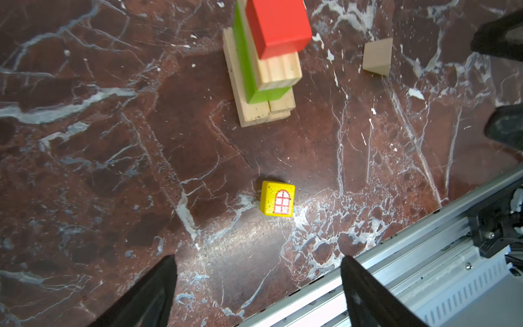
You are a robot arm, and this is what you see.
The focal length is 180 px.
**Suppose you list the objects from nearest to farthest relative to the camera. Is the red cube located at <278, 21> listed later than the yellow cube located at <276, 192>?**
no

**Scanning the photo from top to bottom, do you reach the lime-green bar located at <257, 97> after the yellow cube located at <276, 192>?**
no

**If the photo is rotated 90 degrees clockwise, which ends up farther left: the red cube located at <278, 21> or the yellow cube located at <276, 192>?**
the yellow cube

